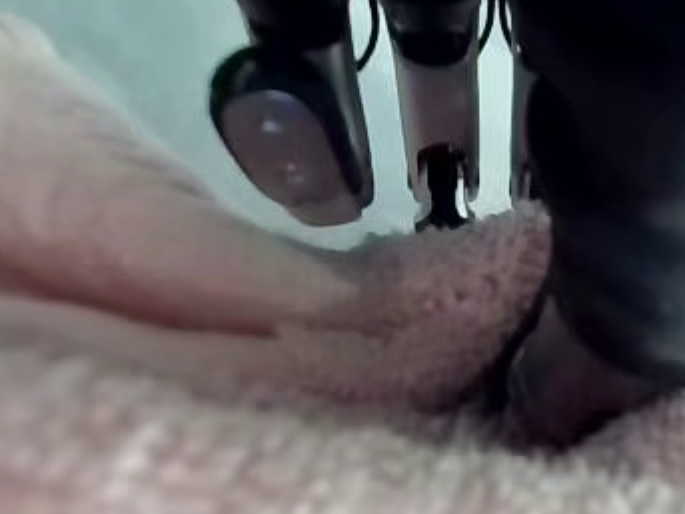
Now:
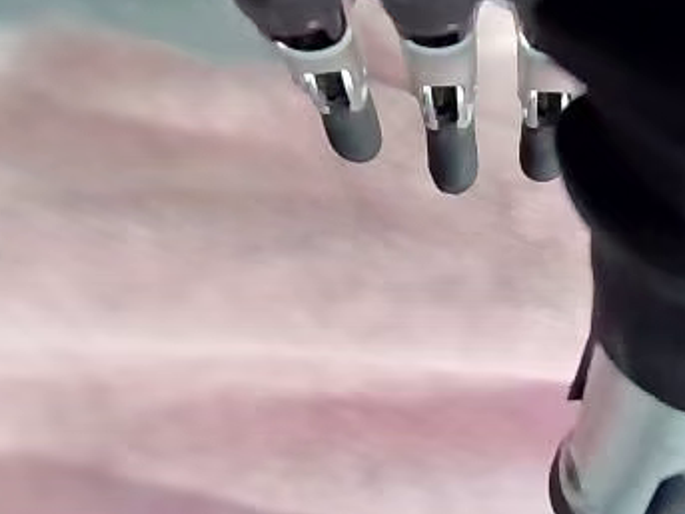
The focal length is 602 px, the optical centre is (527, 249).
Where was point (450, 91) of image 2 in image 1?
moved
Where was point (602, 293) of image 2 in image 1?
on the gripper
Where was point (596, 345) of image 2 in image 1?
on the gripper
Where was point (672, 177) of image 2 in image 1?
on the gripper
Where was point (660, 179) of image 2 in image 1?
on the gripper
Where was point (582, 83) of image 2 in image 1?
on the gripper
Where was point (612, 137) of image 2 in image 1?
on the gripper
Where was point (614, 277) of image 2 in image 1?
on the gripper
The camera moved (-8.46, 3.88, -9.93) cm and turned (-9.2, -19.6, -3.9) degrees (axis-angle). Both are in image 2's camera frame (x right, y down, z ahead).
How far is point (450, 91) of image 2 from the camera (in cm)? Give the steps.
In image 1: it moved, so can't triangulate
Depth ≈ 17.8 cm
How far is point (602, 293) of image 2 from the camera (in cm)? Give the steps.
In image 1: it moves with the camera, so can't triangulate
Depth ≈ 7.8 cm
